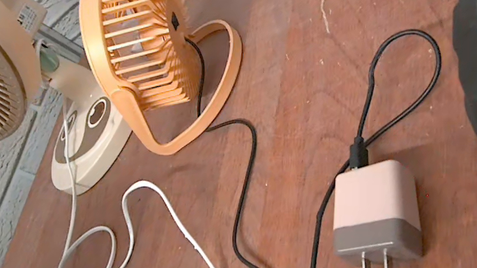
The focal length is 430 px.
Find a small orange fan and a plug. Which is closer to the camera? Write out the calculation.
Small orange fan: at (130, 10), depth ≈ 35.5 cm
Plug: at (377, 228), depth ≈ 21.0 cm
Depths: 21.0 < 35.5
Closer: plug
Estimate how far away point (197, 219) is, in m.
0.367
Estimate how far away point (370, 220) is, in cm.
21.5
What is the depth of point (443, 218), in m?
0.216
